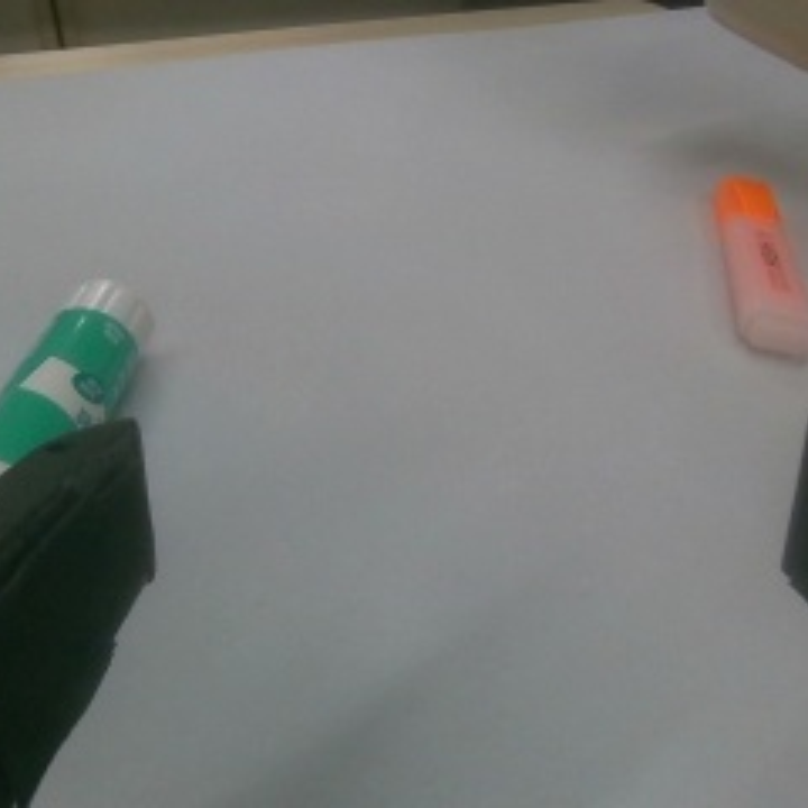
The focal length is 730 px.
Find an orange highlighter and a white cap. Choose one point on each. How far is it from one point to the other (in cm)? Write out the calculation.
Orange highlighter: pixel (776, 324), depth ≈ 24.9 cm
White cap: pixel (102, 294), depth ≈ 20.5 cm
Difference in the image plane ≈ 21.2 cm
Depth difference = 24.9 − 20.5 = 4.4 cm
Total distance = √(difference in the image plane² + depth difference²) = √(21.2² + 4.4²) = 21.7 cm
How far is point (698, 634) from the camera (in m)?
0.171
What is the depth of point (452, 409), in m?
0.220
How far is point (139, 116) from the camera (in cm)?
34.6
